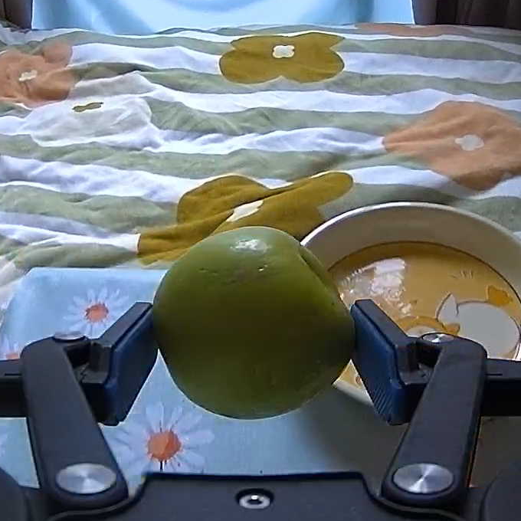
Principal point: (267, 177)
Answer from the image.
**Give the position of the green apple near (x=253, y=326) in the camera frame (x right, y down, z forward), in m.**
(0.000, 0.032, 0.128)

